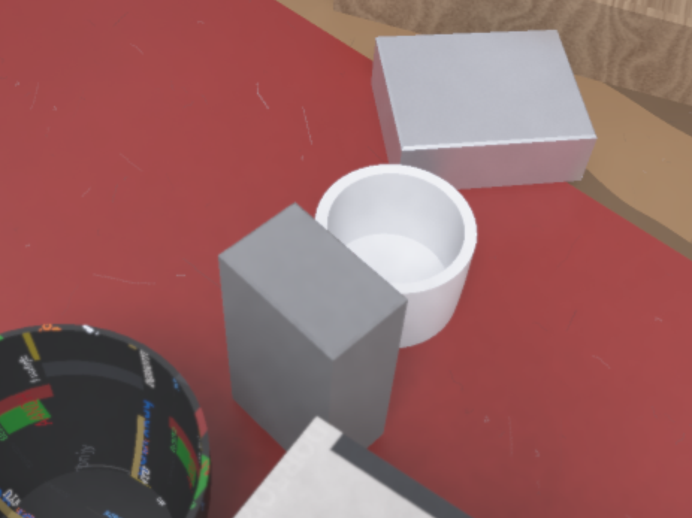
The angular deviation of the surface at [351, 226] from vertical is 2 degrees.
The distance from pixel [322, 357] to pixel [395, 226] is 10.4 cm.
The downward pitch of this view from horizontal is 54 degrees.
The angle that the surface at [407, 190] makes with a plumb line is 0 degrees.
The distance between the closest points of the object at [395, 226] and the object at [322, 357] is 1.4 cm.
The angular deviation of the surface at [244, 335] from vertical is 0 degrees.
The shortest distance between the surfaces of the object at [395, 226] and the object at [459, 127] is 1.4 cm.
